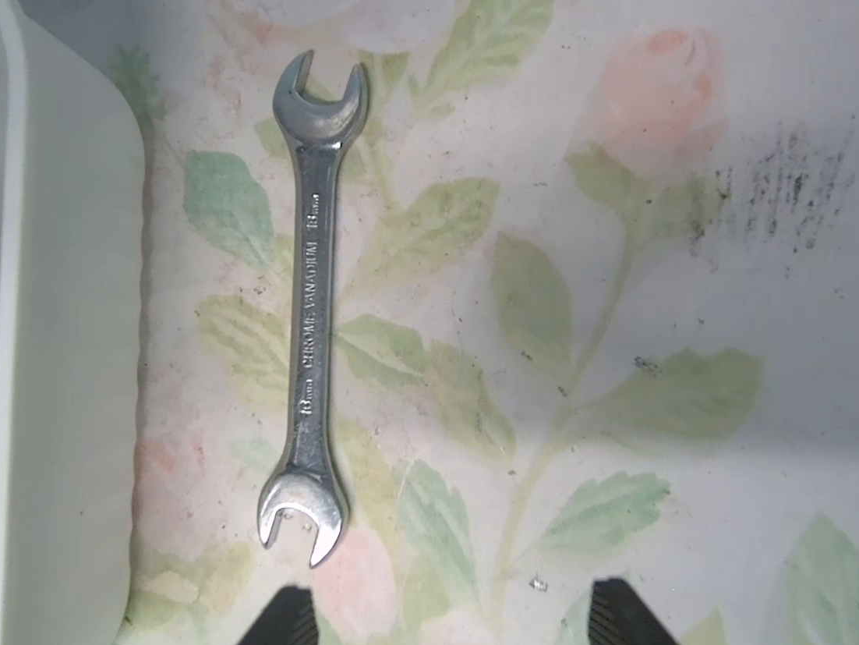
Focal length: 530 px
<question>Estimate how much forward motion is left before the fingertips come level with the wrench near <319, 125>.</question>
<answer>roughly 0.140 m</answer>
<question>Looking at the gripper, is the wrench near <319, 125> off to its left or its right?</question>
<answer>left</answer>
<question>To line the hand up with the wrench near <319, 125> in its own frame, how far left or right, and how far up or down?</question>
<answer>0.045 m to the left, 0.054 m up</answer>
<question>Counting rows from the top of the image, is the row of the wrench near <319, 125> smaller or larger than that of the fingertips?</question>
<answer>smaller</answer>
